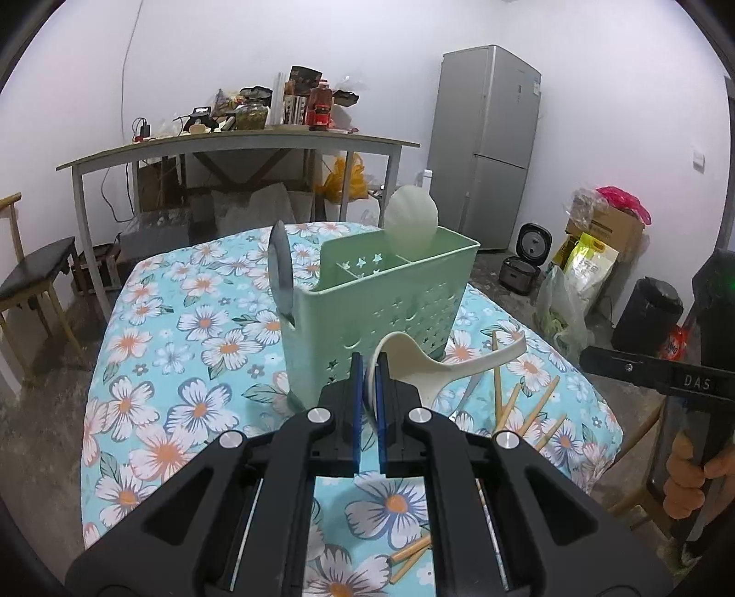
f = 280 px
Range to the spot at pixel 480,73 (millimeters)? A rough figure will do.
Somewhere near 1429 mm.
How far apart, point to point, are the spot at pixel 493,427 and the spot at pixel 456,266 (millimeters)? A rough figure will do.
They're about 159 mm apart.
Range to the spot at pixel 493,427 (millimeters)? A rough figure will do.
231 mm, roughly.
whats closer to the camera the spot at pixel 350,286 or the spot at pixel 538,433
Pretty sure it's the spot at pixel 350,286.
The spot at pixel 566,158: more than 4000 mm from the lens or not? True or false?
false
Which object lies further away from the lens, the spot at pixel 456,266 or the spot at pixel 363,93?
I'd go with the spot at pixel 363,93.
